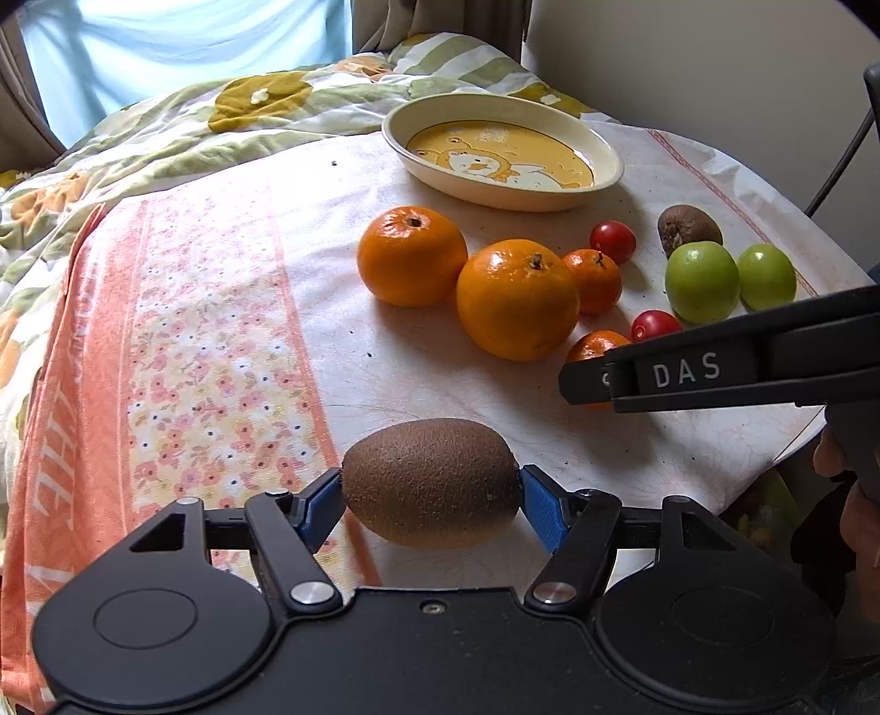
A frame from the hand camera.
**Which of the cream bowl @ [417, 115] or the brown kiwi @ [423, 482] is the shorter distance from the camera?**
the brown kiwi

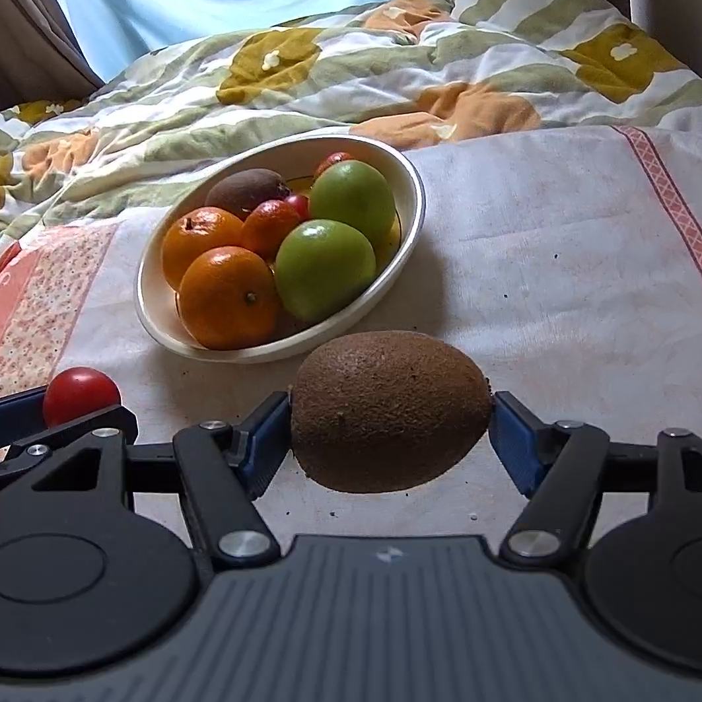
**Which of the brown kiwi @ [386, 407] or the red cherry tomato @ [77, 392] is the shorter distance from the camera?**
the brown kiwi

